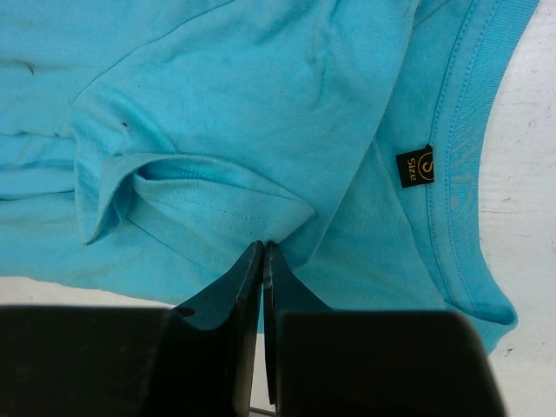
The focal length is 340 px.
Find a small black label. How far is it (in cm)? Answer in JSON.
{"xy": [415, 165], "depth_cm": 15.7}
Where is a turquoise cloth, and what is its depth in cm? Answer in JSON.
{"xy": [176, 134], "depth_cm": 17.3}
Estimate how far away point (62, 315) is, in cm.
3.4
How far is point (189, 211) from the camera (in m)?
0.17
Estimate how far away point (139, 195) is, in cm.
19.4
